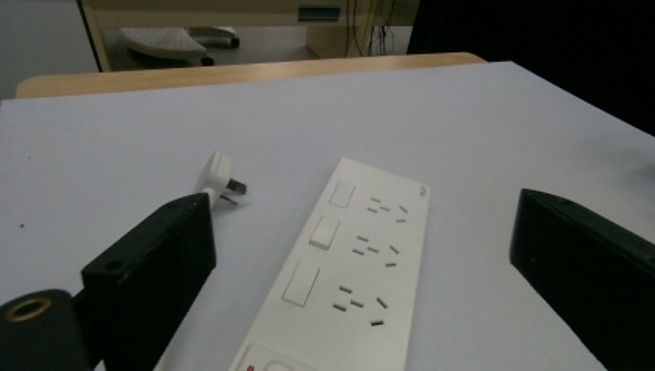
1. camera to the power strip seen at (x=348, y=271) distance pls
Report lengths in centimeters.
Close to 22 centimeters.
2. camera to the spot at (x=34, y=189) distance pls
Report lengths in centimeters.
Close to 25 centimeters.
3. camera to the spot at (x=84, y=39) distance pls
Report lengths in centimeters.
Close to 116 centimeters.
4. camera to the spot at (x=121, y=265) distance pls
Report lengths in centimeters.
Close to 6 centimeters.
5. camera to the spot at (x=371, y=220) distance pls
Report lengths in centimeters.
Close to 25 centimeters.
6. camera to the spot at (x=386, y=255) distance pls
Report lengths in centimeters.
Close to 23 centimeters.
